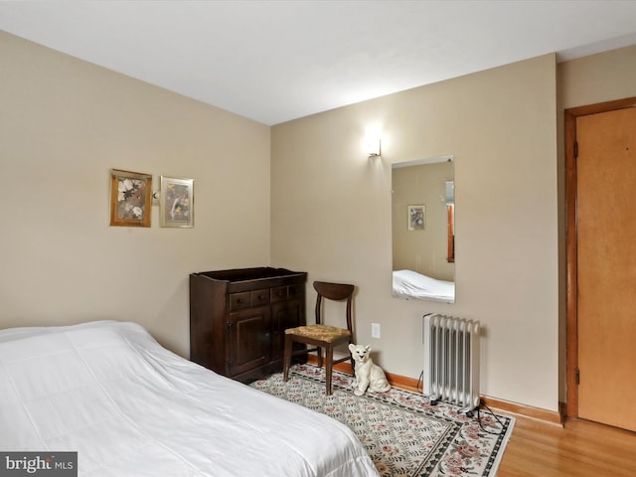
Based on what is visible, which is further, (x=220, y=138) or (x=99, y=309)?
(x=220, y=138)

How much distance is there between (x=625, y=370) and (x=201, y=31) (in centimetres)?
347

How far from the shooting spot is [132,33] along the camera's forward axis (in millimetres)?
2170

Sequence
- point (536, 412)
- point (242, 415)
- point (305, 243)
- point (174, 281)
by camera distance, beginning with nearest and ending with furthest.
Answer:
point (242, 415)
point (536, 412)
point (174, 281)
point (305, 243)

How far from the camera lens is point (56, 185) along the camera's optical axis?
7.74 feet

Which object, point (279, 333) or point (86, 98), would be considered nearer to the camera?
point (86, 98)

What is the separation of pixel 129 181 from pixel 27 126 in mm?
681

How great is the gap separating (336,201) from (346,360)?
148 cm

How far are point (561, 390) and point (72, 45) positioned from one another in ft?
13.6

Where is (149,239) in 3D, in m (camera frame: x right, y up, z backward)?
(-1.37, -0.01, -2.88)

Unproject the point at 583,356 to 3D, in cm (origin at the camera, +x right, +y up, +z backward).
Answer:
(186, -82, -246)

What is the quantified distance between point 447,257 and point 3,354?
2.84 m

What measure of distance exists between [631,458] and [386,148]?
2650mm

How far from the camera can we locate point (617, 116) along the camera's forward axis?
2361mm

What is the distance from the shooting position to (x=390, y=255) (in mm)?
3135

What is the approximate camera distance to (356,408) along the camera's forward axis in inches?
103

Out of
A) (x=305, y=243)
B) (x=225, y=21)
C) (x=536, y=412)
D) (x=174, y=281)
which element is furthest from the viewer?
(x=305, y=243)

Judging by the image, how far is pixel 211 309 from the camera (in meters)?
2.96

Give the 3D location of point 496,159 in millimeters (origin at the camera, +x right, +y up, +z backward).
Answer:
(1322, 586, -2611)

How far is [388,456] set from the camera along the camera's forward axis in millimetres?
2041

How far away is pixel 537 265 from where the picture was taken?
2.45 metres

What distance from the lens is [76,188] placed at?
2.45 metres

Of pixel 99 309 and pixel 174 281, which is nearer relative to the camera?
pixel 99 309
